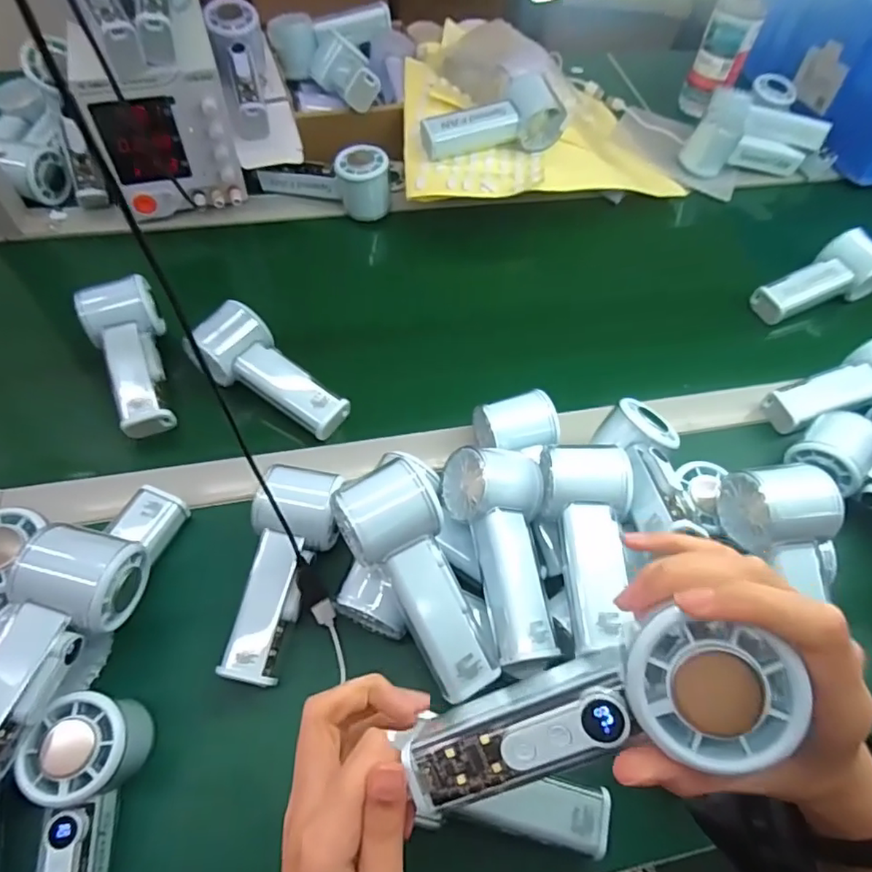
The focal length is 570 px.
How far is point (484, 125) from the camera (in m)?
0.590
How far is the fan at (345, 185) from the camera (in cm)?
62.9
